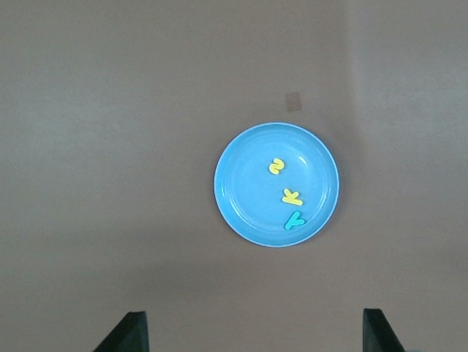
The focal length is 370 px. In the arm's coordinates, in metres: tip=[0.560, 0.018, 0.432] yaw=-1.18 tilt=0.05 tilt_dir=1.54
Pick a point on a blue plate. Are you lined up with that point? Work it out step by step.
Blue plate: at (235, 184)
Going straight down, the gripper lands at: (285, 199)
Gap right in the picture ≈ -0.081 m
Gap up in the picture ≈ 0.025 m
Picture right, in the arm's axes = (cos(yaw), sin(yaw)) = (cos(-1.18), sin(-1.18)) = (0.381, -0.925)
Picture up, in the arm's axes = (-sin(yaw), cos(yaw)) = (0.925, 0.381)
Move = gap right * picture right + gap up * picture up = -0.081 * (0.381, -0.925) + 0.025 * (0.925, 0.381) = (-0.008, 0.084) m
New position = tip + move = (0.560, 0.018) + (-0.008, 0.084) = (0.552, 0.102) m
Length of the move = sqrt((-0.008)^2 + 0.084^2) = 0.084 m
Lined up (within 0.02 m)? 0.084 >= 0.02, so no
